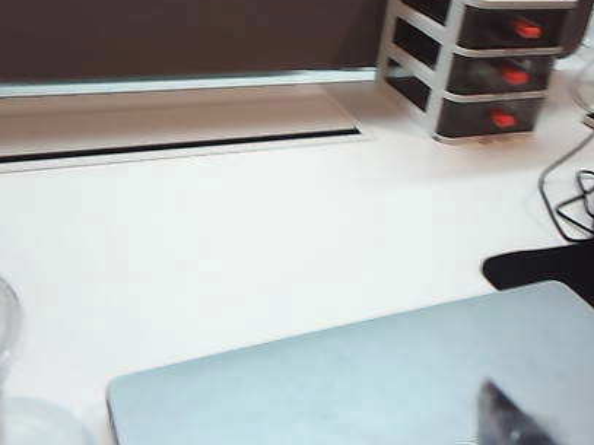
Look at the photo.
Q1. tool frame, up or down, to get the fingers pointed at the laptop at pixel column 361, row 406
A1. down

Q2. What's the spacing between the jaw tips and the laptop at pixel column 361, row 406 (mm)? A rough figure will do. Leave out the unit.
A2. 285

